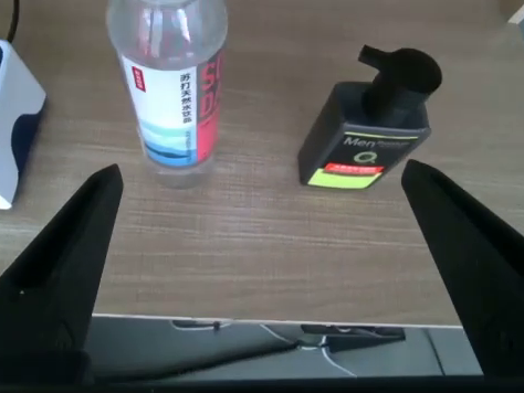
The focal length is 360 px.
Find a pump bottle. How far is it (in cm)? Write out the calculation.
Location: (366, 123)
Edge pixels: (327, 98), (416, 147)
Size in the image = √((416 − 327)² + (147 − 98)²) = 102 px
Actual size ≈ 6.9 cm
Depth = focal length × actual size / size in the image = 360 × 6.9 / 102 = 24.4 cm
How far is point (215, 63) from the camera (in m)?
0.18
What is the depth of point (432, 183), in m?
0.10
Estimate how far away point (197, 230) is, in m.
0.31
